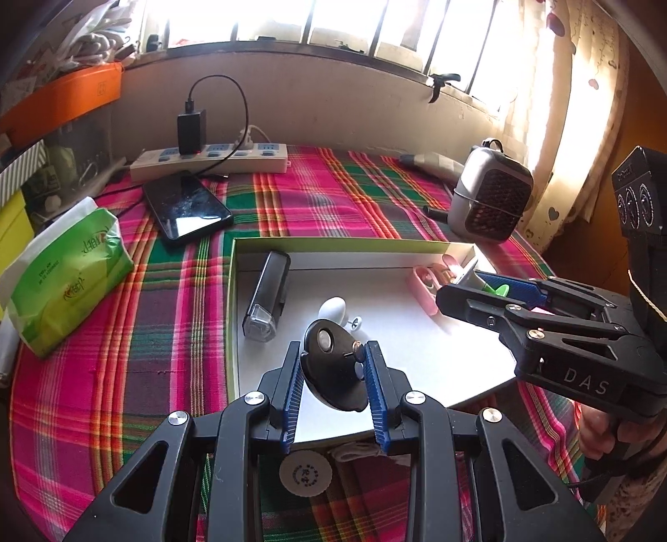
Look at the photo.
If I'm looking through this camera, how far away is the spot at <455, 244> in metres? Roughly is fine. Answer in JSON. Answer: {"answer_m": 0.24}
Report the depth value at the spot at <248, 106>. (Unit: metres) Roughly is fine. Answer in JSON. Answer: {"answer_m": 0.39}
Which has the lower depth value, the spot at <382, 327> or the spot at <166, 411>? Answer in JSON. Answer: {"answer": "spot at <166, 411>"}
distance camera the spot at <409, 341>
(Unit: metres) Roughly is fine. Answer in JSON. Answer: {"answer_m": 0.19}
